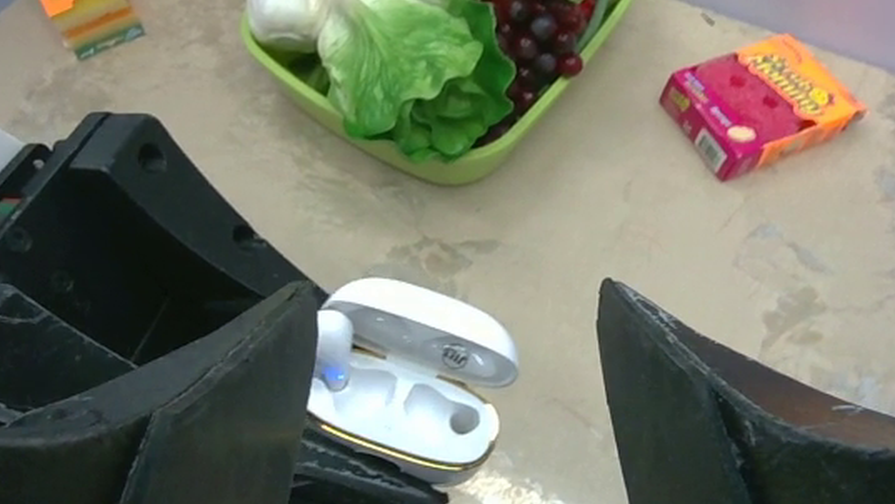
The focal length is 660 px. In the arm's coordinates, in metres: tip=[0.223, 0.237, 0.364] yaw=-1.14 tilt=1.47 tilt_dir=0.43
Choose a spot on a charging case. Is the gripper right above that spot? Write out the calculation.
Charging case: at (427, 347)
Going straight down, the gripper lands at: (455, 328)
Offset right in the picture ≈ -0.008 m
Offset up in the picture ≈ -0.001 m
Picture right, in the arm's axes = (cos(yaw), sin(yaw)) = (cos(-1.14), sin(-1.14)) = (0.418, -0.909)
Picture up, in the arm's axes = (-sin(yaw), cos(yaw)) = (0.909, 0.418)
Move = offset right × picture right + offset up × picture up = -0.008 × (0.418, -0.909) + (-0.001) × (0.909, 0.418) = (-0.004, 0.007) m
Goal = tip + move = (0.223, 0.237) + (-0.004, 0.007) = (0.219, 0.244) m
Distance to move = √((-0.004)² + 0.007²) = 0.008 m
Lined up (within 0.02 m)? 0.008 < 0.02, so yes
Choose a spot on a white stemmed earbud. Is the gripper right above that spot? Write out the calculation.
White stemmed earbud: at (335, 327)
Going straight down, the gripper lands at: (455, 328)
Offset right in the picture ≈ -0.030 m
Offset up in the picture ≈ -0.001 m
Picture right, in the arm's axes = (cos(yaw), sin(yaw)) = (cos(-1.14), sin(-1.14)) = (0.418, -0.909)
Picture up, in the arm's axes = (-sin(yaw), cos(yaw)) = (0.909, 0.418)
Move = offset right × picture right + offset up × picture up = -0.030 × (0.418, -0.909) + (-0.001) × (0.909, 0.418) = (-0.013, 0.027) m
Goal = tip + move = (0.223, 0.237) + (-0.013, 0.027) = (0.210, 0.264) m
Distance to move = √((-0.013)² + 0.027²) = 0.030 m
Lined up (within 0.02 m)? 0.030 ≥ 0.02, so no
